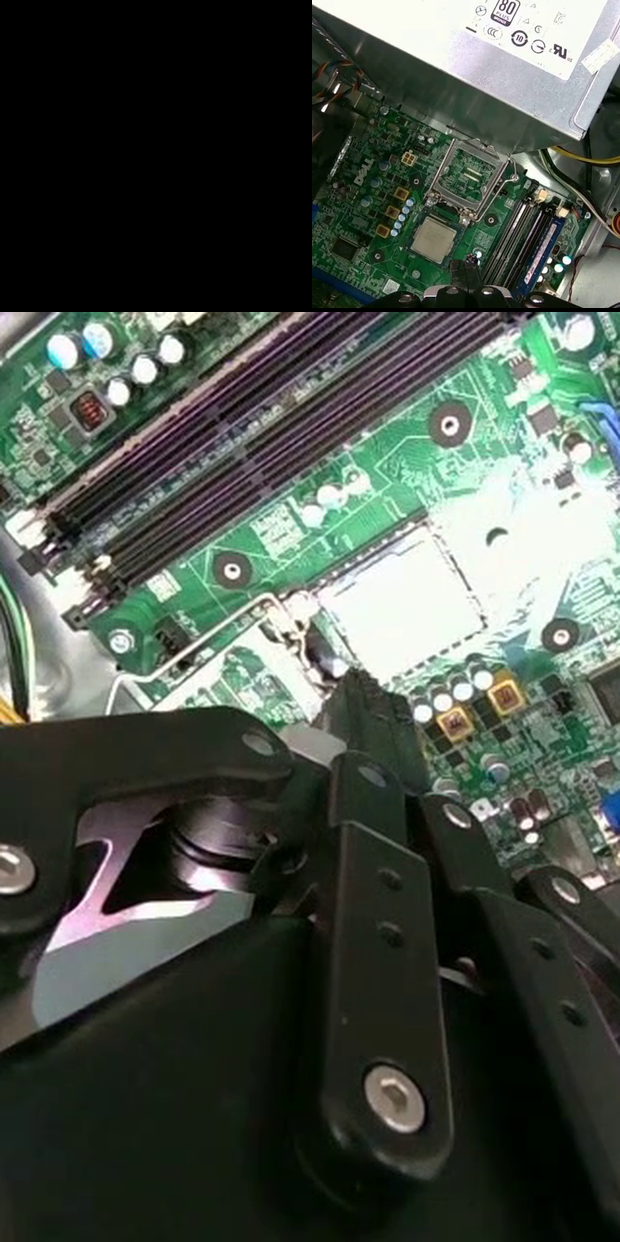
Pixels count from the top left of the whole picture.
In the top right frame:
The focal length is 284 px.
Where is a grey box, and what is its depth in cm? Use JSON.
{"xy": [455, 48], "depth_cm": 11.5}
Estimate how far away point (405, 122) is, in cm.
25.8
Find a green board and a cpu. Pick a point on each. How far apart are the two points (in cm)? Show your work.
Green board: at (354, 220), depth ≈ 25.4 cm
Cpu: at (432, 240), depth ≈ 24.8 cm
Gap across the image ≈ 7.2 cm
Depth gap = 25.4 − 24.8 = 0.6 cm
Total distance = √(gap across the image² + depth gap²) = √(7.2² + 0.6²) = 7.2 cm
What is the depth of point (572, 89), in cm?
11.4
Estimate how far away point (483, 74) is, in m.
0.115
